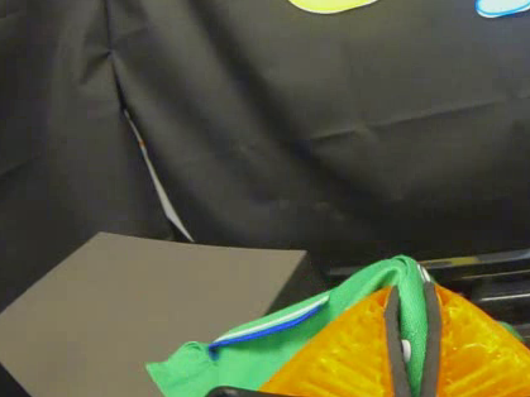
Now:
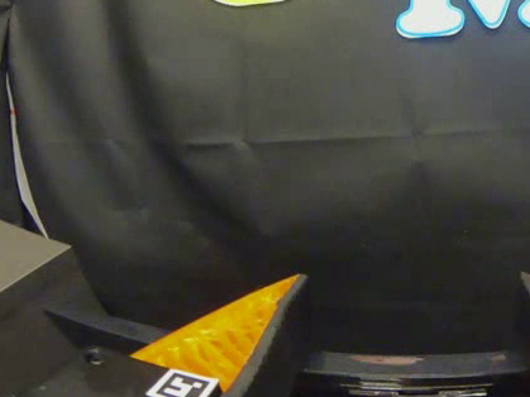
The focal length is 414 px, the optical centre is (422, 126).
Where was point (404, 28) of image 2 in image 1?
[484, 10]
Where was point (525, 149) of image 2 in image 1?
out of view
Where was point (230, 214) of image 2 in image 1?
[366, 187]
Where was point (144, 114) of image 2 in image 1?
[270, 117]
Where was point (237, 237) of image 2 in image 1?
[368, 207]
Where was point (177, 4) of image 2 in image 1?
[276, 20]
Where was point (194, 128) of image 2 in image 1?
[318, 123]
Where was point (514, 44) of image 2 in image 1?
out of view
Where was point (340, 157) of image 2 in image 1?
[454, 126]
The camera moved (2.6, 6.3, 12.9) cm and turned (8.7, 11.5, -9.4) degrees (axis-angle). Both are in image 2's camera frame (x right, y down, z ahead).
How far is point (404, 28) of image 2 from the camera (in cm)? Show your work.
Match in image 1: (484, 10)
Lens distortion: too large to triangulate
Depth by eye ≈ 68.6 cm
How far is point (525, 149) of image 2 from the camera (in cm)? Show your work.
Match in image 1: out of view, so can't triangulate
Depth by eye ≈ 70.4 cm
